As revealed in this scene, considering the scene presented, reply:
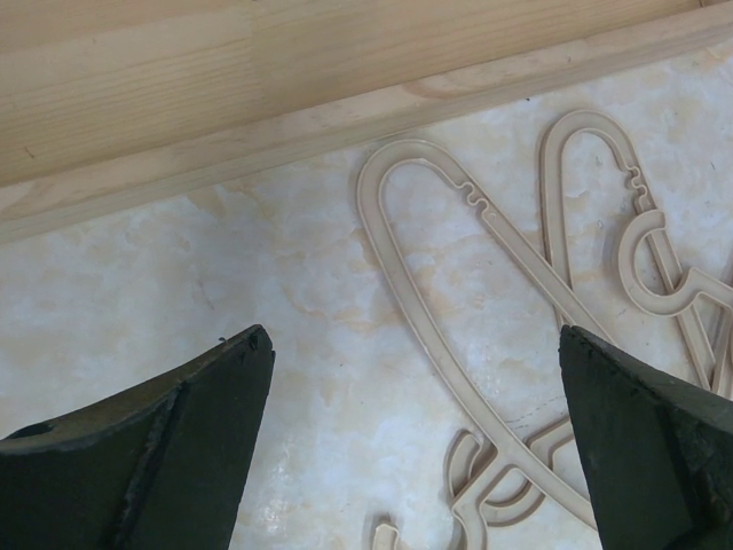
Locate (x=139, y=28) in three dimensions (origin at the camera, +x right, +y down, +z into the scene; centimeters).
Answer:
(-13.4, -14.6, 30.5)

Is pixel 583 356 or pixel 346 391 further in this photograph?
pixel 346 391

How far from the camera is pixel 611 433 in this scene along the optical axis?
0.105m

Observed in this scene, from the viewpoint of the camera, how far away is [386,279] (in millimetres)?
328

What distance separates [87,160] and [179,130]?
0.054 m

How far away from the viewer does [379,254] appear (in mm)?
328

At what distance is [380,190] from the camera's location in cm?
32.9

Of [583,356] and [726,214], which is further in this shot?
[726,214]

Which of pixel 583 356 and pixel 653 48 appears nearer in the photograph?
pixel 583 356

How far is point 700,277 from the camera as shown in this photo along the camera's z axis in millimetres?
356

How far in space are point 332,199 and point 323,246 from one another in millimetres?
31

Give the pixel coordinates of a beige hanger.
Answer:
(507, 238)

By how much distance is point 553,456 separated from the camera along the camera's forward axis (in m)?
0.340

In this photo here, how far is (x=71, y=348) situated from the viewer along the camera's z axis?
0.303 m

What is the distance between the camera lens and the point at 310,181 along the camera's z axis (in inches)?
12.76

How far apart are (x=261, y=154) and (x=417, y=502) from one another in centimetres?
24.4

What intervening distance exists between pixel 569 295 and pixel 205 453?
302mm

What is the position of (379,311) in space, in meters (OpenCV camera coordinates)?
(0.009, 0.024, 0.329)
